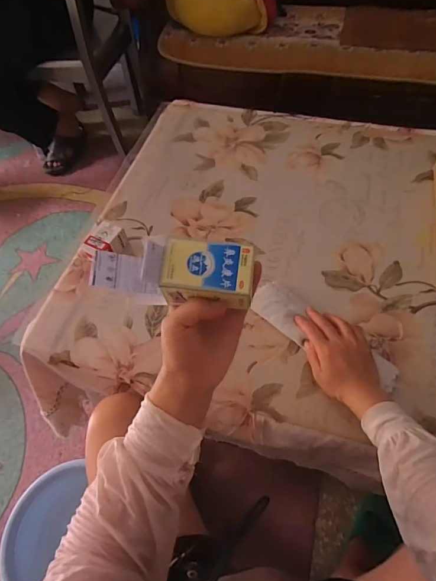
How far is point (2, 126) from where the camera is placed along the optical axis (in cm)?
127.7

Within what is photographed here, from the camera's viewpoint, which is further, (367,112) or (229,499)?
(367,112)

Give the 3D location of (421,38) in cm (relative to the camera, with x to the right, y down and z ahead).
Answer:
(73.5, -90.9, 130.3)

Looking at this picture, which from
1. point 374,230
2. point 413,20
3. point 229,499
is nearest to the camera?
point 374,230

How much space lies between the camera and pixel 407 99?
3.879ft

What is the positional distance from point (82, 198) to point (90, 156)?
10.95 inches

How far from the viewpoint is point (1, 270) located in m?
1.305

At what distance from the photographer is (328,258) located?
2.209 ft

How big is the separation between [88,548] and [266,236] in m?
0.547

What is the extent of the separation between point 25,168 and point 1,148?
218 millimetres

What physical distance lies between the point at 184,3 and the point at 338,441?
1.461 metres

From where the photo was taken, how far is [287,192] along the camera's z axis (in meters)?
0.761

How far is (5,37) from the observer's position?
1.151 m

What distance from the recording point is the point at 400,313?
61.1cm

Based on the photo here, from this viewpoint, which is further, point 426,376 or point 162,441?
point 426,376

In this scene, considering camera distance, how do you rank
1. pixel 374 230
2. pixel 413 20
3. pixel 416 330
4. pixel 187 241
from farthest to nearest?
pixel 413 20 > pixel 374 230 > pixel 416 330 > pixel 187 241

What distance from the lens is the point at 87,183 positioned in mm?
1536

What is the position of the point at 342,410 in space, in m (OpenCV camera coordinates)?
(0.179, 0.172, 0.523)

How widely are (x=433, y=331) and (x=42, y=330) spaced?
64.9 cm

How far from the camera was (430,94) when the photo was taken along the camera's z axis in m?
1.156

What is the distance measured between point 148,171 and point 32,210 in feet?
2.804

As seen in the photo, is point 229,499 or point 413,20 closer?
point 229,499

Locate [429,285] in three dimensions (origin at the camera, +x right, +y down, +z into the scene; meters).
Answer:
(0.364, -0.009, 0.623)
